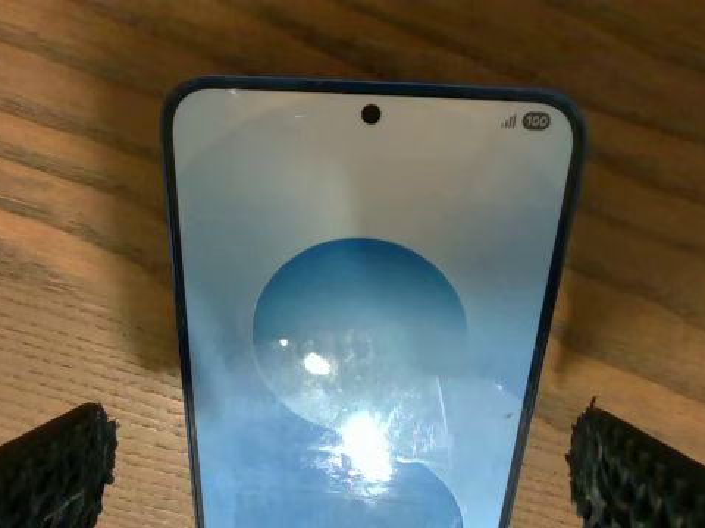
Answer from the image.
(1) The surface at (379, 214) to the surface at (225, 411), how far? Round it.
Solution: My estimate is 0.06 m.
(2) Distance from camera to the surface at (585, 96): does it exceed 0.07 m? True or false?
Solution: true
(3) What's the z-distance of the surface at (268, 219) from the camera? Round it.
Solution: Roughly 0.09 m.
